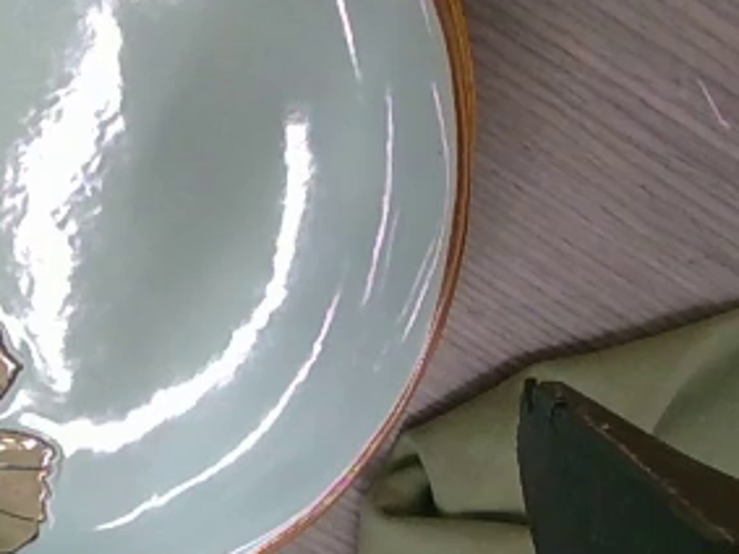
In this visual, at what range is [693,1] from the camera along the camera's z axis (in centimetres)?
21.7

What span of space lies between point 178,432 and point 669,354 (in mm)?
110

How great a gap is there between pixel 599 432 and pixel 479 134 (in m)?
0.115

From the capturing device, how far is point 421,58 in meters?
0.184

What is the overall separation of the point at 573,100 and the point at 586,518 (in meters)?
0.122

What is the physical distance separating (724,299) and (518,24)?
0.078 metres

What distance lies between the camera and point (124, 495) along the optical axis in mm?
218

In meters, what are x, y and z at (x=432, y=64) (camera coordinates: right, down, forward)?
(0.011, -0.038, 0.185)

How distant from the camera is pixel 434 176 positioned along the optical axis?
0.627 ft

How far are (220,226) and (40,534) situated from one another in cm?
8.0

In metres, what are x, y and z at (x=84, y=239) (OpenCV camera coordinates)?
(-0.059, -0.008, 0.208)

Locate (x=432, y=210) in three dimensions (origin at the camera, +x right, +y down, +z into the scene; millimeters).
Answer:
(11, -12, 193)

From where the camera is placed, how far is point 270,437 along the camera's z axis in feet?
0.690

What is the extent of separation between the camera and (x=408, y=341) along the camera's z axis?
0.655 ft

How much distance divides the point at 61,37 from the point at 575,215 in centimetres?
11.6

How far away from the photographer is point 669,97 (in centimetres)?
22.3

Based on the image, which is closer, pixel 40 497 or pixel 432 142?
pixel 432 142

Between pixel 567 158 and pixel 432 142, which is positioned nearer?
pixel 432 142

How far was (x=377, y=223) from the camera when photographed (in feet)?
0.643

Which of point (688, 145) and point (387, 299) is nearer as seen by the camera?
point (387, 299)

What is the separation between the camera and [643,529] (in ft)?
0.342
